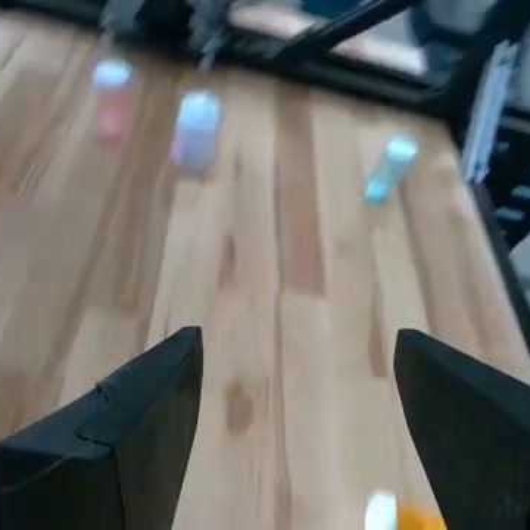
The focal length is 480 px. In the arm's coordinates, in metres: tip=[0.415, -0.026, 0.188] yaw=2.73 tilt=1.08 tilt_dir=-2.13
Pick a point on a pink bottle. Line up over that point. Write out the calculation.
Pink bottle: at (112, 71)
Where the gripper would land: below the picture
Error right in the picture ≈ -0.105 m
Error up in the picture ≈ 0.313 m
Picture right, in the arm's axes = (cos(yaw), sin(yaw)) = (cos(2.73), sin(2.73)) = (-0.916, 0.400)
Picture up, in the arm's axes = (-sin(yaw), cos(yaw)) = (-0.400, -0.916)
Move = error right · picture right + error up · picture up = -0.105 · (-0.916, 0.400) + 0.313 · (-0.400, -0.916) = (-0.029, -0.329) m
New position = tip + move = (0.415, -0.026) + (-0.029, -0.329) = (0.386, -0.355) m
Length of the move = √((-0.029)² + (-0.329)²) = 0.330 m
Already lined up (within 0.02 m)? 0.330 ≥ 0.02, so no
